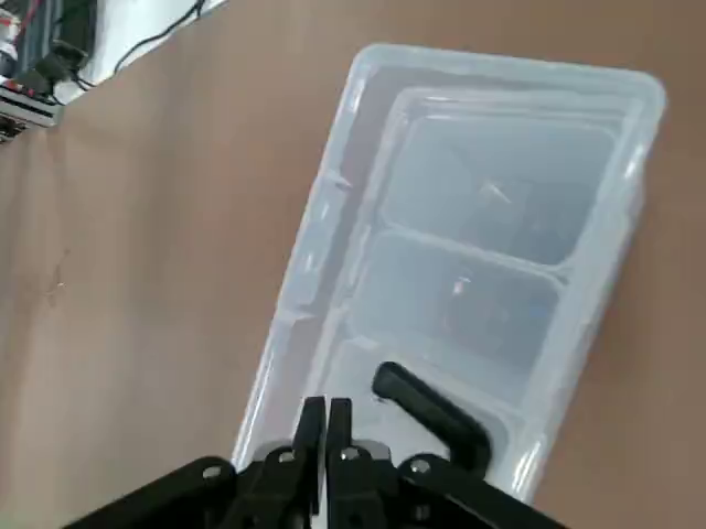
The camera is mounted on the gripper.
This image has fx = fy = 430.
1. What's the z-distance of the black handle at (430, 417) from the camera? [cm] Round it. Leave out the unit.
16
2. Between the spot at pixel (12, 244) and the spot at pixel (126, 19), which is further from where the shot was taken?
spot at pixel (12, 244)
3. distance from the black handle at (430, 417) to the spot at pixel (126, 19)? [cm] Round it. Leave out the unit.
80
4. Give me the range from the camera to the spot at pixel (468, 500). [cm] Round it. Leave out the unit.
9
